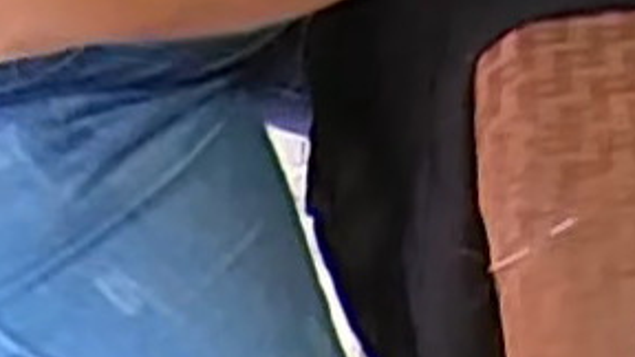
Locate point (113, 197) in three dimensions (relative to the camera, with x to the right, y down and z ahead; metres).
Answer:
(-0.091, 0.009, 0.694)

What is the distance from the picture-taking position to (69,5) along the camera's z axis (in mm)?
547

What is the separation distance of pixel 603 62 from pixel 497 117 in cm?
4.6

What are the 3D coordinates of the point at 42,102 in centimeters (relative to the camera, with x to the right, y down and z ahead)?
(-12.4, -3.4, 70.9)

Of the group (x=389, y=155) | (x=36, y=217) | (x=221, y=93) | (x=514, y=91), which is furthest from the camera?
(x=389, y=155)

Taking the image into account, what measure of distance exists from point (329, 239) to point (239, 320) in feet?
0.648

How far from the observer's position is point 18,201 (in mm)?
686

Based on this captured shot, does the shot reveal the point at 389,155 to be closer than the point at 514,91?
No

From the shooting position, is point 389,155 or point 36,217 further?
point 389,155

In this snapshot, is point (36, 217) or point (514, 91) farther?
point (36, 217)

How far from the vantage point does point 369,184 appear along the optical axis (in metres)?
0.863

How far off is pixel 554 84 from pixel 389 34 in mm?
243

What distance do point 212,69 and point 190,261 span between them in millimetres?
104

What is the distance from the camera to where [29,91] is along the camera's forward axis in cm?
71.1

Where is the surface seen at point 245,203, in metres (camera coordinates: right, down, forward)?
(-0.034, 0.012, 0.720)

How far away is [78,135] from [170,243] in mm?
64

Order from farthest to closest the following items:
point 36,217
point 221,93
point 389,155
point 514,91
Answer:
1. point 389,155
2. point 221,93
3. point 36,217
4. point 514,91

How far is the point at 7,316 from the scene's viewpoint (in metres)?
0.681

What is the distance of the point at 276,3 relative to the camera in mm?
567

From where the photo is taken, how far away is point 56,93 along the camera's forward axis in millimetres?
715

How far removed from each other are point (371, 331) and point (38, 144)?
0.292 m

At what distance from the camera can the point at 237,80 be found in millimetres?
775

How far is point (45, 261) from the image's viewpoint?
683mm
